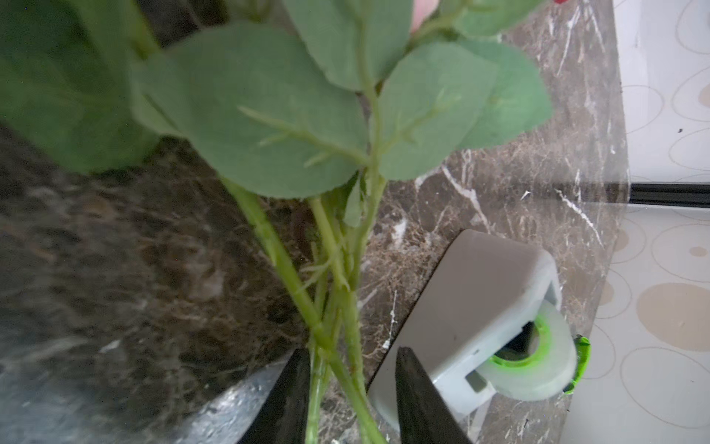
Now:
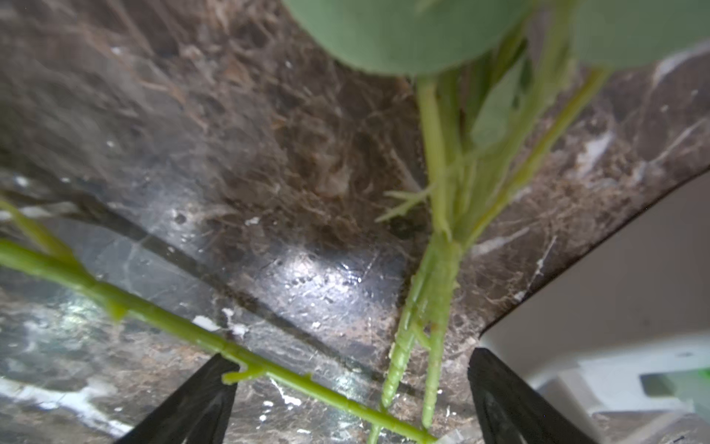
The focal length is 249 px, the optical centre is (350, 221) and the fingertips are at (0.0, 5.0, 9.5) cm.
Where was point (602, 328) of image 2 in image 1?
[437, 350]
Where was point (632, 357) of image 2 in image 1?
[456, 365]
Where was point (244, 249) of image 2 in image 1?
[97, 383]
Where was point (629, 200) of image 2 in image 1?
[430, 256]
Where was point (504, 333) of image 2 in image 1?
[382, 379]
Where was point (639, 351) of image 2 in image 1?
[457, 359]
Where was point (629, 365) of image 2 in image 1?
[457, 372]
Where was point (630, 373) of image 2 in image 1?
[460, 377]
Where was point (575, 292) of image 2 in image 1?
[418, 329]
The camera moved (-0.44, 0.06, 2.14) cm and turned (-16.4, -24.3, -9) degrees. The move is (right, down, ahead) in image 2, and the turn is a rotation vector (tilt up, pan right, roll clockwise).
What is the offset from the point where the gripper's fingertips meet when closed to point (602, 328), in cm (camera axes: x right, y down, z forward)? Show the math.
Same point in image 1: (437, 350)
Lens distortion: small
With the camera's turn undone = (437, 350) rotated by (16.4, 24.3, 9) degrees = (543, 311)
Shift in x = 543 - 602 = -59 px
Pixels from centre = 543 - 350 = 193 px
Depth = (focal length · move right - pixels from centre · move ahead) / shift = (249 · (-0.44) - 193 · 2.14) / (-59) = (-109.56 - 413.02) / (-59) = -522.58 / (-59) = 8.9 cm
Right of the camera ≈ 9.0 cm
Down from the camera ≈ 3.6 cm
Offset = (right, down, depth) - fingertips = (9.0, 3.6, 8.9) - (0.0, 5.0, 9.5) = (9.0, -1.4, -0.6) cm
Between the fingers? no
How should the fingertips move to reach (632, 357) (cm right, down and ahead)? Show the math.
Same point in image 1: (456, 365)
Lens distortion: small
With the camera's turn undone = (456, 365) rotated by (16.4, 24.3, 9) degrees = (563, 333)
Shift in x = 563 - 632 = -69 px
Pixels from centre = 563 - 350 = 213 px
Depth = (focal length · move right - pixels from centre · move ahead) / shift = (249 · (-0.44) - 213 · 2.14) / (-69) = (-109.56 - 455.82) / (-69) = -565.38 / (-69) = 8.2 cm
Right of the camera ≈ 9.4 cm
Down from the camera ≈ 4.2 cm
Offset = (right, down, depth) - fingertips = (9.4, 4.2, 8.2) - (0.0, 5.0, 9.5) = (9.4, -0.8, -1.3) cm
Between the fingers? no
